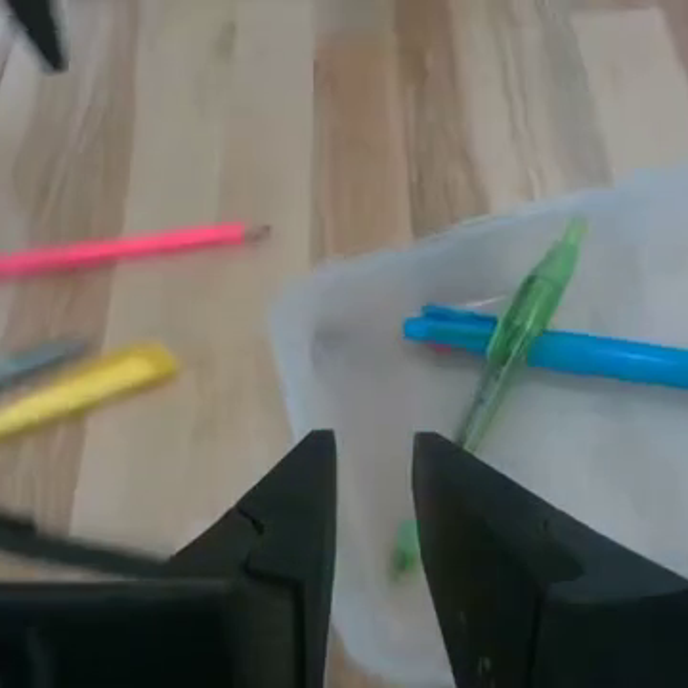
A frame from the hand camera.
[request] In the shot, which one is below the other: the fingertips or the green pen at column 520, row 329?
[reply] The fingertips.
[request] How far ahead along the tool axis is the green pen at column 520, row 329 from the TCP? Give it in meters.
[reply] 0.109 meters.
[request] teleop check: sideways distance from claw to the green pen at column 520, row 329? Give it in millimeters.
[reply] Right 61 millimeters.
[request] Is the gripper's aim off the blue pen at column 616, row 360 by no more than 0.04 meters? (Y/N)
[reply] N.
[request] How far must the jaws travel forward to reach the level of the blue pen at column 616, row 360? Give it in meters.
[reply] 0.101 meters.
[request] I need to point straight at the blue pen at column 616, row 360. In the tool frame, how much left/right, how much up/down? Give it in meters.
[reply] Right 0.092 meters, down 0.023 meters.
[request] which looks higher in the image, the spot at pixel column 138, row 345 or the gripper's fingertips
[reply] The spot at pixel column 138, row 345.
